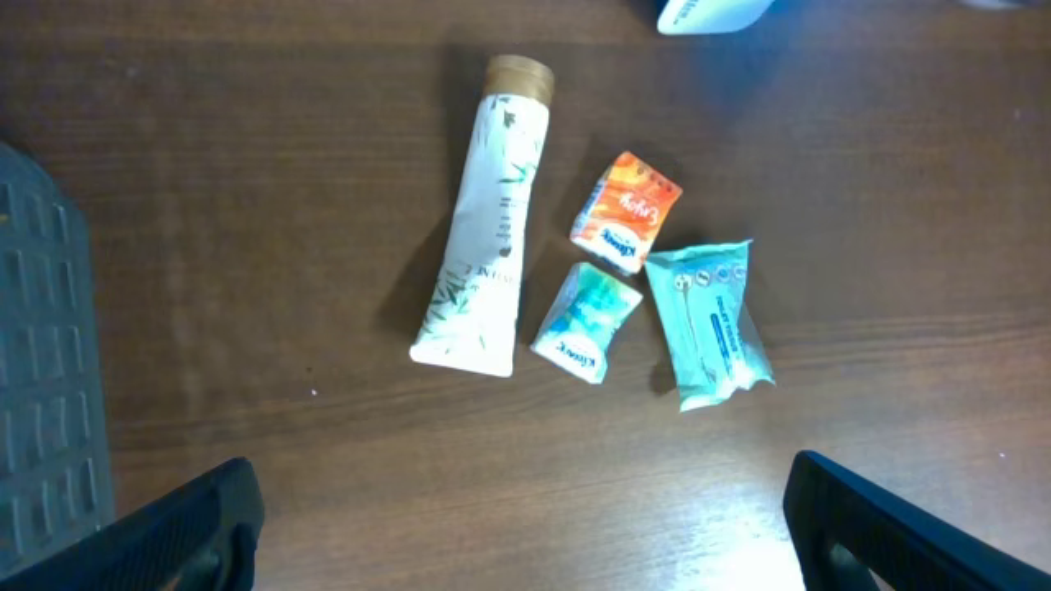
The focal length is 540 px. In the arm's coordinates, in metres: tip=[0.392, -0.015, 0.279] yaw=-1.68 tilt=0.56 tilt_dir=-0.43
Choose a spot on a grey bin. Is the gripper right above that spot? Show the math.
Grey bin: pixel (56, 481)
Going straight down, the gripper lands at: (445, 373)
Offset right in the image ≈ -0.195 m
Offset up in the image ≈ -0.050 m
Image right, in the arm's axes = (cos(yaw), sin(yaw)) = (cos(-1.68), sin(-1.68)) = (-0.109, -0.994)
Image up, in the arm's axes = (-sin(yaw), cos(yaw)) = (0.994, -0.109)
Move = offset right * image right + offset up * image up = -0.195 * (-0.109, -0.994) + (-0.050) * (0.994, -0.109) = (-0.028, 0.199) m
Target = tip + move = (0.392, -0.015) + (-0.028, 0.199) = (0.364, 0.184) m
Distance to move = sqrt((-0.028)^2 + 0.199^2) = 0.201 m
Lined up (within 0.02 m)? 0.201 >= 0.02, so no
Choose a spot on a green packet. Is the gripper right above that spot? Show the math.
Green packet: pixel (698, 273)
Going straight down, the gripper lands at: (445, 373)
Offset right in the image ≈ 0.178 m
Offset up in the image ≈ 0.075 m
Image right, in the arm's axes = (cos(yaw), sin(yaw)) = (cos(-1.68), sin(-1.68)) = (-0.109, -0.994)
Image up, in the arm's axes = (-sin(yaw), cos(yaw)) = (0.994, -0.109)
Move = offset right * image right + offset up * image up = 0.178 * (-0.109, -0.994) + 0.075 * (0.994, -0.109) = (0.055, -0.185) m
Target = tip + move = (0.392, -0.015) + (0.055, -0.185) = (0.447, -0.200) m
Distance to move = sqrt(0.055^2 + (-0.185)^2) = 0.193 m
Lined up (within 0.02 m)? 0.193 >= 0.02, so no
